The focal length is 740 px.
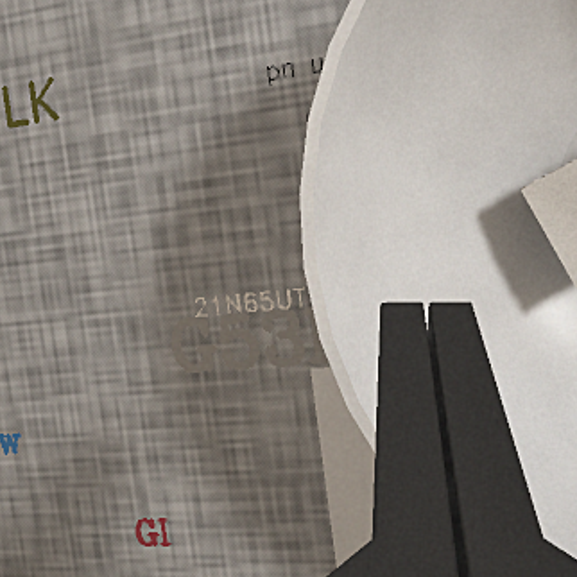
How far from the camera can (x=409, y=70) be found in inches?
7.06

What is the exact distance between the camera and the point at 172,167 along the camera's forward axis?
0.25 metres

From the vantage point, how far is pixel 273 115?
0.24m

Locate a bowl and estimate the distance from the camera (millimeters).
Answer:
(563, 47), 195 millimeters

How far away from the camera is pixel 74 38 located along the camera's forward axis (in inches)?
10.13

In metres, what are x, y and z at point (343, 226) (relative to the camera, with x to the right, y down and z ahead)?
(0.013, -0.015, 0.174)

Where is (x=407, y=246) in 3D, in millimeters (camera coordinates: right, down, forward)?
(32, -11, 195)

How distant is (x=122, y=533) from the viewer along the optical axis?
28.3 centimetres

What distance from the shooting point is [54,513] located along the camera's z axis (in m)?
0.29

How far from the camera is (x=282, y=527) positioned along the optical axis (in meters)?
0.26

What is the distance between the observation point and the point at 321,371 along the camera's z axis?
0.25 meters
